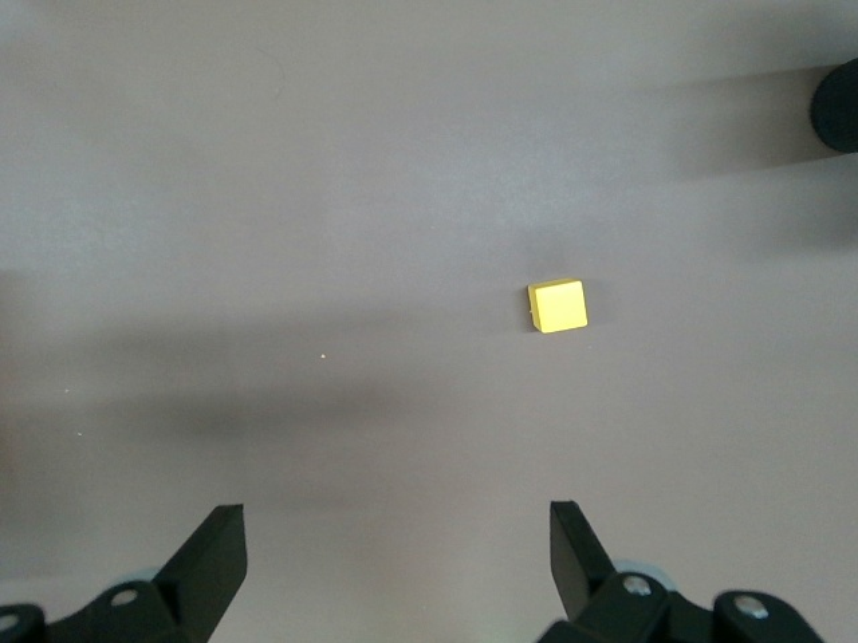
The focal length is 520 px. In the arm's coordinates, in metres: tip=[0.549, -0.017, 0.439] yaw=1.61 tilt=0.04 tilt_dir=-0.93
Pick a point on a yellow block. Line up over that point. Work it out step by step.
Yellow block: pixel (558, 304)
Where the gripper would land: (430, 322)
Gap right in the image ≈ 0.137 m
Gap up in the image ≈ 0.025 m
Image right, in the arm's axes = (cos(yaw), sin(yaw)) = (cos(1.61), sin(1.61)) = (-0.039, 0.999)
Image up, in the arm's axes = (-sin(yaw), cos(yaw)) = (-0.999, -0.039)
Move = gap right · image right + gap up · image up = 0.137 · (-0.039, 0.999) + 0.025 · (-0.999, -0.039) = (-0.030, 0.136) m
Target = tip + move = (0.549, -0.017) + (-0.030, 0.136) = (0.519, 0.119) m
Length of the move = √((-0.030)² + 0.136²) = 0.139 m
Already lined up (within 0.02 m)? 0.139 ≥ 0.02, so no
